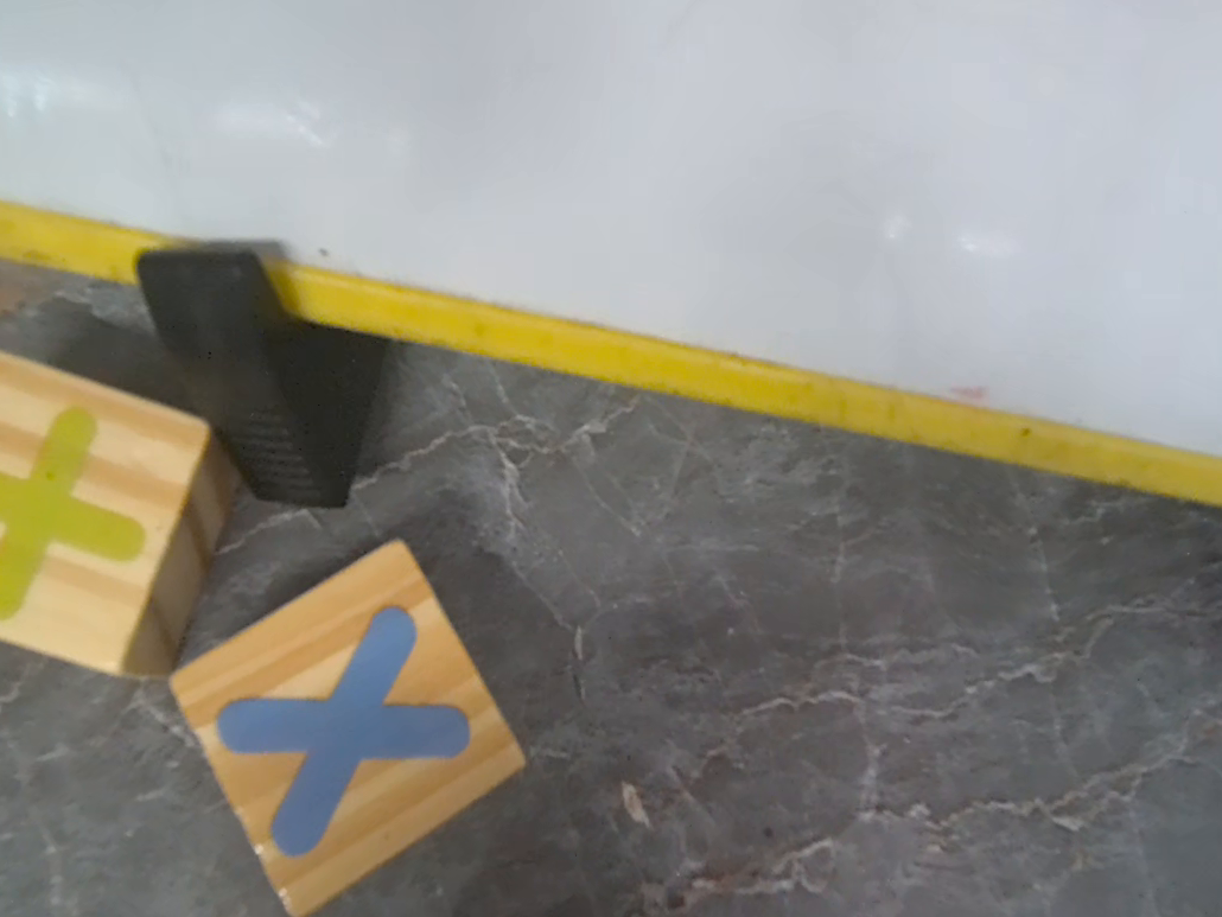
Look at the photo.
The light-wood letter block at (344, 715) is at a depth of 9.0 cm.
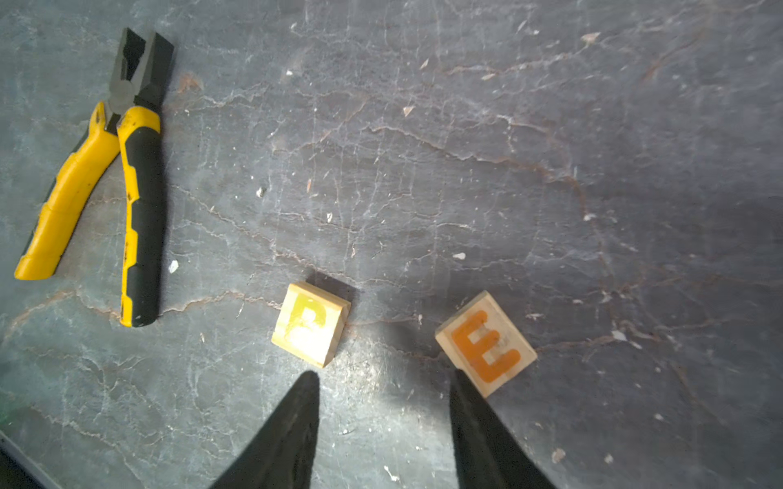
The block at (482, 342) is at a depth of 11.6 cm.
